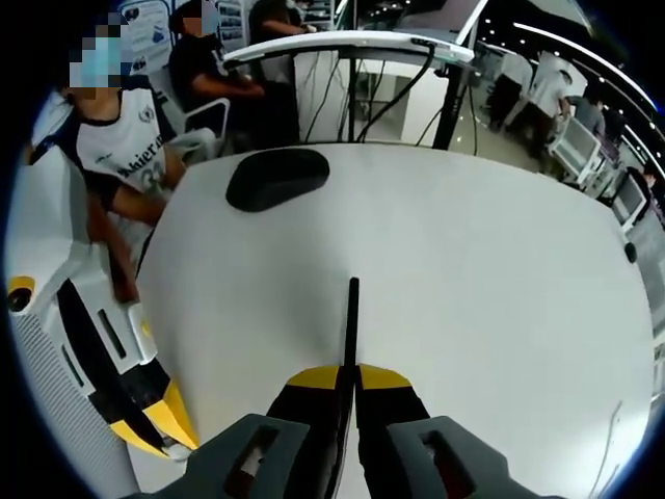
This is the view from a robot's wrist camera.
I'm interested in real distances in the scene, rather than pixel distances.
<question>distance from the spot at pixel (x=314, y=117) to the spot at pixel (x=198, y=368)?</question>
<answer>1605 millimetres</answer>
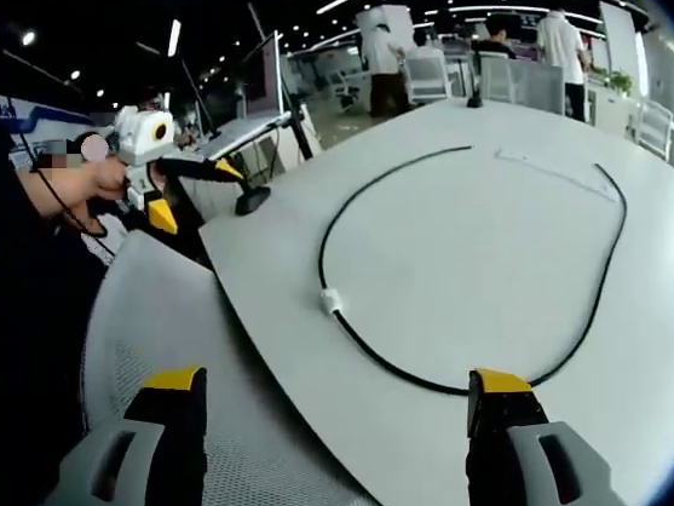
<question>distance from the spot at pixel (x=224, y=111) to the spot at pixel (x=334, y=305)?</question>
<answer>4993 millimetres</answer>
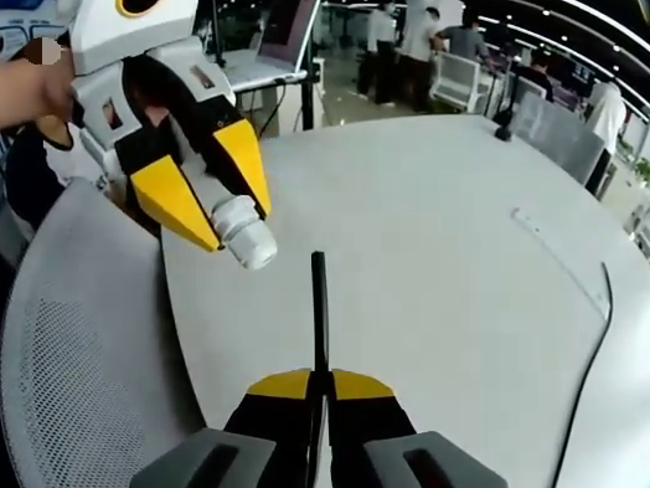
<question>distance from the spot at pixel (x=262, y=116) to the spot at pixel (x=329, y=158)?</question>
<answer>1961 millimetres</answer>
